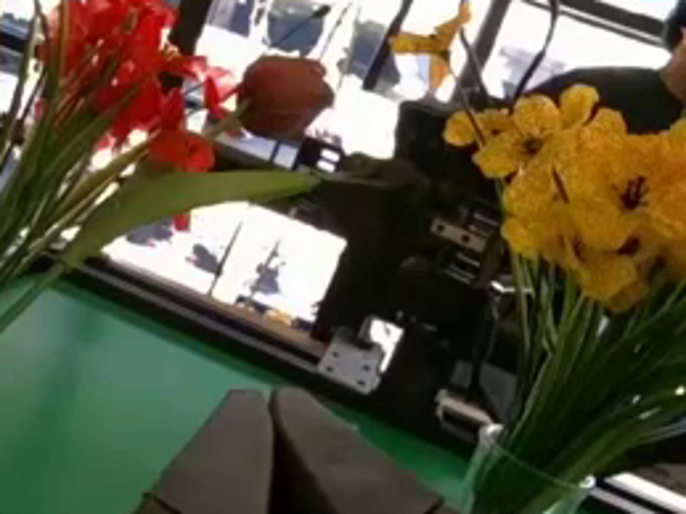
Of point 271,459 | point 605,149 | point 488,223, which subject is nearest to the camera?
point 271,459

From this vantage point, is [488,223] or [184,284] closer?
[488,223]

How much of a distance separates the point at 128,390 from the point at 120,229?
294mm

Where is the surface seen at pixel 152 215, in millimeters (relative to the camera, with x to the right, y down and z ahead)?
(-77, -17, 340)

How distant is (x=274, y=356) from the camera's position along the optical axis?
0.79 meters

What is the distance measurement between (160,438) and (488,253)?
0.28 metres

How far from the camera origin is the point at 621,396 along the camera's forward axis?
316 millimetres

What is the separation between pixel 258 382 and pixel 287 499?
0.67 meters

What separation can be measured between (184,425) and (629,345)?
360mm

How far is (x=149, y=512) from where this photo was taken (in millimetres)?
68

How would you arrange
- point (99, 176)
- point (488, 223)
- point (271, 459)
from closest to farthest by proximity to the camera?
point (271, 459) → point (99, 176) → point (488, 223)

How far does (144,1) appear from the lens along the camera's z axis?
0.34 m

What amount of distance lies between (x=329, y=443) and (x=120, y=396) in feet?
1.75

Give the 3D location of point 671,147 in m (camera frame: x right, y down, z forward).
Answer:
(0.097, -0.033, 0.286)

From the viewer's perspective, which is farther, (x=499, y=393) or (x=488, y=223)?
(x=499, y=393)

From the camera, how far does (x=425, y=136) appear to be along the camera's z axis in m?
0.65

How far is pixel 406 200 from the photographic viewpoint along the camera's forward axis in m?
0.65

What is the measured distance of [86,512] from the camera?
17.04 inches

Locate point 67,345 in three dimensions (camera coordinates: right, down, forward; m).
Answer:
(-0.212, 0.068, 0.635)

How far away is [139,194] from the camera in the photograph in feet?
1.10

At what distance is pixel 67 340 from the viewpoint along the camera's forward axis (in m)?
0.64

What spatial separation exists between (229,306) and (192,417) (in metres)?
0.27
